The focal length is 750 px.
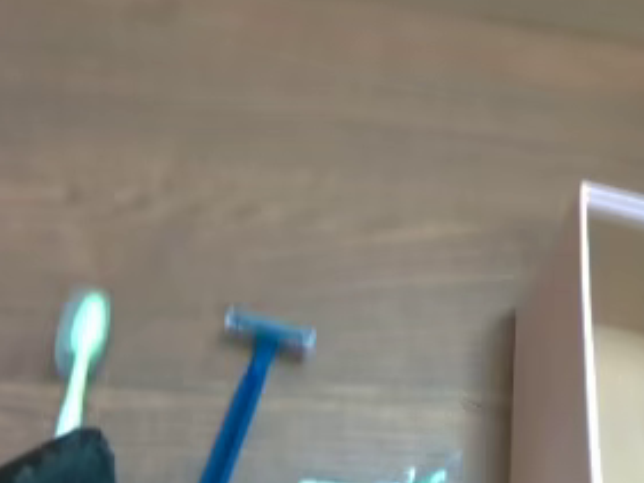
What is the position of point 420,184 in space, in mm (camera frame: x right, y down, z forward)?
(64, -37, 481)

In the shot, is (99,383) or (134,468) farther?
(99,383)

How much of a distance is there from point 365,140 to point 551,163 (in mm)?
135

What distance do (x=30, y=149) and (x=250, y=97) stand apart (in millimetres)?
135

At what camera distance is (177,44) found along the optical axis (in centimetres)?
54.1

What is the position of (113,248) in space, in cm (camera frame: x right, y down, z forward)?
(-10.4, 0.3, 41.8)

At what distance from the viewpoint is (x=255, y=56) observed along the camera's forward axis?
54.4 centimetres

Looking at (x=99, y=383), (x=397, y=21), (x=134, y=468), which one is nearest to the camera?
(x=134, y=468)

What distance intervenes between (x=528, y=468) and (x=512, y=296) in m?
0.125

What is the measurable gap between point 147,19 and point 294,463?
0.345 m

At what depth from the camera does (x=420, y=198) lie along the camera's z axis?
18.61 inches

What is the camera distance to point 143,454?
1.137 ft

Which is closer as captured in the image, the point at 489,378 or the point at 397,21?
the point at 489,378

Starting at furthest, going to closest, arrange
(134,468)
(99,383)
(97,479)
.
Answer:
(99,383), (134,468), (97,479)

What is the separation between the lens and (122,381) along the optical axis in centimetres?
36.8

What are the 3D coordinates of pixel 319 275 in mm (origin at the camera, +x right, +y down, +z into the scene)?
(1, 19, 421)

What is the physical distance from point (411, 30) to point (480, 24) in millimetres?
68

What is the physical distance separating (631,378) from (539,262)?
0.300ft

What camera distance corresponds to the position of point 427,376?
0.387 metres

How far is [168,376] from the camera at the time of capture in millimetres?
372

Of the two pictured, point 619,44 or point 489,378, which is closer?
point 489,378

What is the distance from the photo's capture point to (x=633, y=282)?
37.9 cm

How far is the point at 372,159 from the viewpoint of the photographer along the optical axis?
48.9 centimetres
